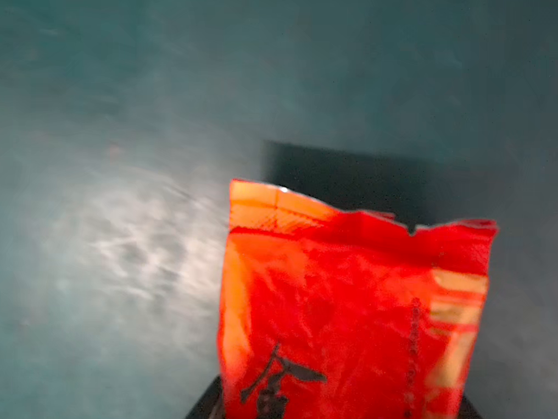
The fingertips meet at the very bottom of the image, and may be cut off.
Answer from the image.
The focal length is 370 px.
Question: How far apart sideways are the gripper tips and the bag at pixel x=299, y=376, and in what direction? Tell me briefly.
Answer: 4 mm left to line up with the bag.

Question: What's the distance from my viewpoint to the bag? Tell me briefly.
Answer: Depth: 66 mm.

